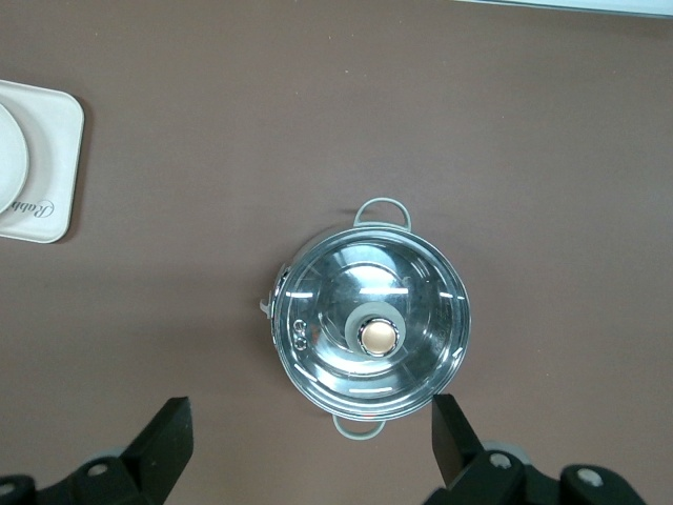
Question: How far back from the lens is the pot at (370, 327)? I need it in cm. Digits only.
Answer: 44.8

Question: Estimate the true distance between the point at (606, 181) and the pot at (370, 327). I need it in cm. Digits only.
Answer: 47.1

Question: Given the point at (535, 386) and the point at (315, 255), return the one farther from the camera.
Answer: point at (535, 386)

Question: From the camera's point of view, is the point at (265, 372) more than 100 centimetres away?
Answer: No

